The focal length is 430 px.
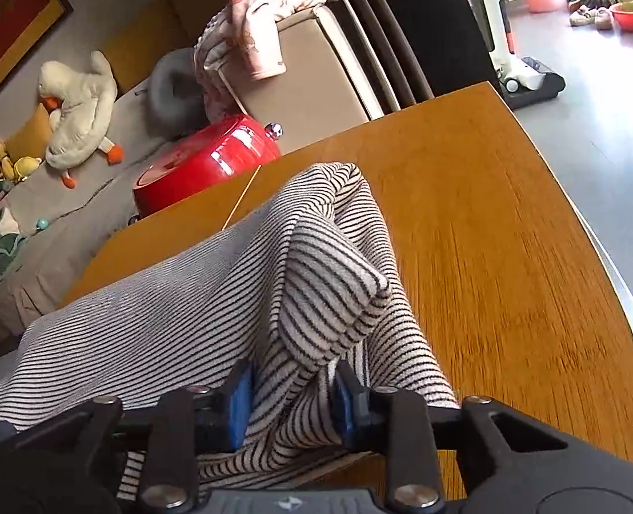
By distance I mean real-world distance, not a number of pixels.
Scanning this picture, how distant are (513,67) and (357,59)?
91.4 cm

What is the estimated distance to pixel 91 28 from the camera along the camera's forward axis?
57.28 inches

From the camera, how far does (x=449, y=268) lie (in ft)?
0.666

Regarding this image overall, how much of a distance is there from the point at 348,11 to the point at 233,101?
0.337 m

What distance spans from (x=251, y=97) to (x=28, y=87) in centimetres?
160.7

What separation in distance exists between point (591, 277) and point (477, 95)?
257 mm

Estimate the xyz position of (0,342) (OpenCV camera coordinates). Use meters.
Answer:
(-1.380, 0.365, 1.463)

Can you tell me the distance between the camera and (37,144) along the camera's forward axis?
1699mm

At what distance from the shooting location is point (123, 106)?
145.6 cm

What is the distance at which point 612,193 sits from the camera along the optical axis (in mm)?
887

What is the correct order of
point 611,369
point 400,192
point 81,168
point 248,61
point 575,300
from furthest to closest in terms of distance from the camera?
point 81,168 → point 248,61 → point 400,192 → point 575,300 → point 611,369

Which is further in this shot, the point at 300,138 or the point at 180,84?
the point at 180,84

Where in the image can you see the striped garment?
[228, 295]

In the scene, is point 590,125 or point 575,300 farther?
point 590,125

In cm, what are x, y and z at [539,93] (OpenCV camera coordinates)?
(85.2, -62.2, 137.9)

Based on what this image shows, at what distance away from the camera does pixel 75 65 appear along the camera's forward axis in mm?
1553

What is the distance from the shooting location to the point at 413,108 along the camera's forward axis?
39.2 cm

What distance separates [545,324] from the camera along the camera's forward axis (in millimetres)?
150
